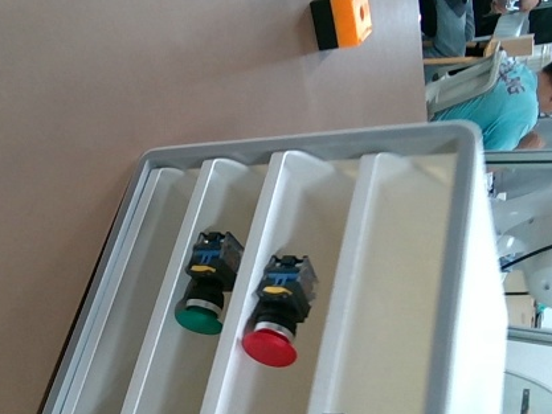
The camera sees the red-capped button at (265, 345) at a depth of 34.7 cm.
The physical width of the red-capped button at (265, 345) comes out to 3.5 cm.
